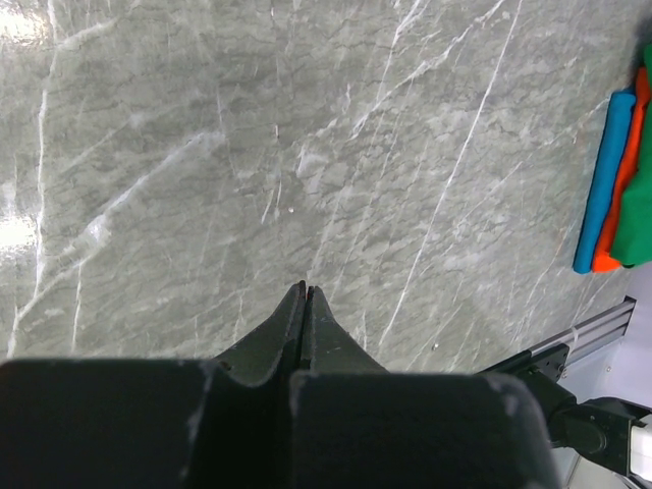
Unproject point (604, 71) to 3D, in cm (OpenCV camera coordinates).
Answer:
(28.3, -17.7, 39.9)

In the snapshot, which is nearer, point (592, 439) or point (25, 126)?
point (25, 126)

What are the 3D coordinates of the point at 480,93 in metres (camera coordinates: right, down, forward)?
(0.129, -0.128, 0.328)

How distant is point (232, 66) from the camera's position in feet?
0.75

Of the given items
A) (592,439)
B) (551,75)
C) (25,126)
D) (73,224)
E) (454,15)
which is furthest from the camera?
(592,439)

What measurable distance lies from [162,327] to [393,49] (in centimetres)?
24.8

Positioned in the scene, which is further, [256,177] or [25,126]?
[256,177]

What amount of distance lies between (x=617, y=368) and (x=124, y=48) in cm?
87.7

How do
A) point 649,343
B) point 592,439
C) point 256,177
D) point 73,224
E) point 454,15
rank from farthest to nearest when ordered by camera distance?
point 649,343 > point 592,439 > point 454,15 > point 256,177 > point 73,224

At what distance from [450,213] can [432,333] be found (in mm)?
134

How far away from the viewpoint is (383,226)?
0.33 meters

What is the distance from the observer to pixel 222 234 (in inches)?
10.41

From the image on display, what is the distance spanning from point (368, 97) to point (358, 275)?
0.465 ft

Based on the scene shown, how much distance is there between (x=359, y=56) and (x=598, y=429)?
0.46 m

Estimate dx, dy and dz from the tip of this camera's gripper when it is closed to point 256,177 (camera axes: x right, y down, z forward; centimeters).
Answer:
(-3.9, -6.3, 11.2)

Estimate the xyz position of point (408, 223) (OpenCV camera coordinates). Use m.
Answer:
(0.072, -0.020, 0.343)

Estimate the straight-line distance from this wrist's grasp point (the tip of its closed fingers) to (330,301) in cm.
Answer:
18.6

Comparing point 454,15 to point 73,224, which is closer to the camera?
point 73,224

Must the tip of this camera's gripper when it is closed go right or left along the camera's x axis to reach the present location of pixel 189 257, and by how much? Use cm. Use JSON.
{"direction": "left", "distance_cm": 8.2}

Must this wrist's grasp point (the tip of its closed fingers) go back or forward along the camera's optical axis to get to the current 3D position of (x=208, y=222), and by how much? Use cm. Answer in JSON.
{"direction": "forward", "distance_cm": 10.7}

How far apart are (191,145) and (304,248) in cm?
11.0

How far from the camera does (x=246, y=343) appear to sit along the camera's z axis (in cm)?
9.1

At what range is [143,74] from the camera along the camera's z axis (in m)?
0.21

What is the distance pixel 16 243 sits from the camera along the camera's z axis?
21.0 cm

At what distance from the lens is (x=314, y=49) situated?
248 mm

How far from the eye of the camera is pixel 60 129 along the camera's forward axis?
0.20m

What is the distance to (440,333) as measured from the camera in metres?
0.43
